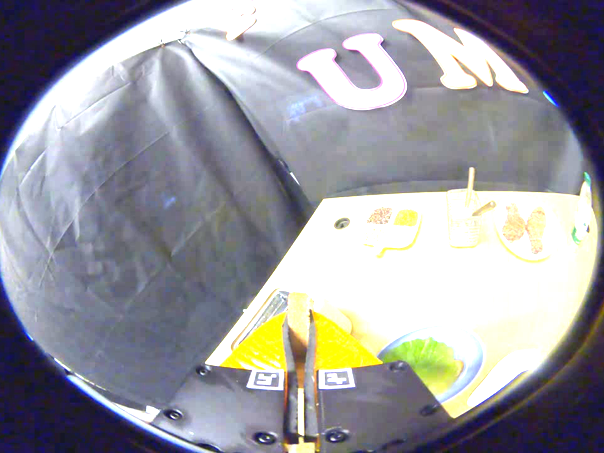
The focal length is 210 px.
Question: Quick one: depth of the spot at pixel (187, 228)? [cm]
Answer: 66.6 cm.

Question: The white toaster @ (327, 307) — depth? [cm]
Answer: 28.1 cm.

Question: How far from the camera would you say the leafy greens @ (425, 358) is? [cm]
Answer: 20.8 cm.

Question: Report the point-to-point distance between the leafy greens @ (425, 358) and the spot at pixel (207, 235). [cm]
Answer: 76.8 cm.

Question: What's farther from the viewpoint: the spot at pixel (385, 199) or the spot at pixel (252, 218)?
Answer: The spot at pixel (252, 218).

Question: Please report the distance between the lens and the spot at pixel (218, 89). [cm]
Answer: 61.7 cm.

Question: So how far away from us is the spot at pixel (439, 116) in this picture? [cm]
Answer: 38.8 cm.

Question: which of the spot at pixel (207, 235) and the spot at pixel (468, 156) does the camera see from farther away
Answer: The spot at pixel (207, 235).

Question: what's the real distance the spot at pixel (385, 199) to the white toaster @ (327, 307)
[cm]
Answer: 47.7 cm.

